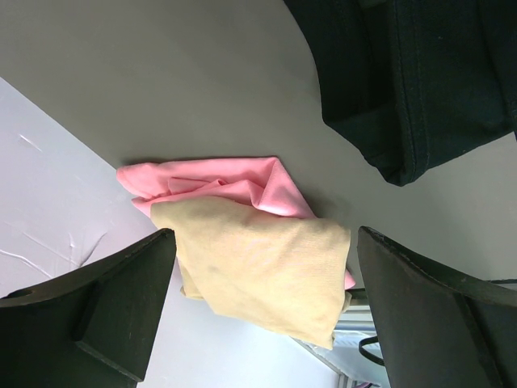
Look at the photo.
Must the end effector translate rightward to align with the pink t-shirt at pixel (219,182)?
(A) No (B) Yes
A
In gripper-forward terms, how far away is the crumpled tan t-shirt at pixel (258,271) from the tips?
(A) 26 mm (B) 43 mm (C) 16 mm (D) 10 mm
B
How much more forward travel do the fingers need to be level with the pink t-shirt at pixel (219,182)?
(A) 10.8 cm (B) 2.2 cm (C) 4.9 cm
A
